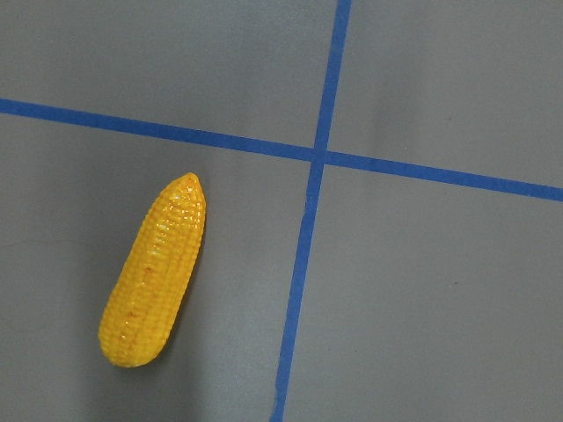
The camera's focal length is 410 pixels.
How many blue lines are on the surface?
Two

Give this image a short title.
Corn on a blue-lined grey surface

I need the actual distance from the spot at pixel (325, 264) to the corn located at (154, 273), not the on-screen one. No need to be exact.
Just about 5 inches.

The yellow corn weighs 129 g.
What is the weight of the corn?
129 g

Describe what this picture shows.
A yellow ear of corn lies on a plain grey surface marked with two crossing blue lines.

Report the depth value at the spot at pixel (418, 118). No need to be exact.
12 inches from the camera.

Does the gap between the lens and the corn located at (154, 273) exceed 5.1 inches?
Yes

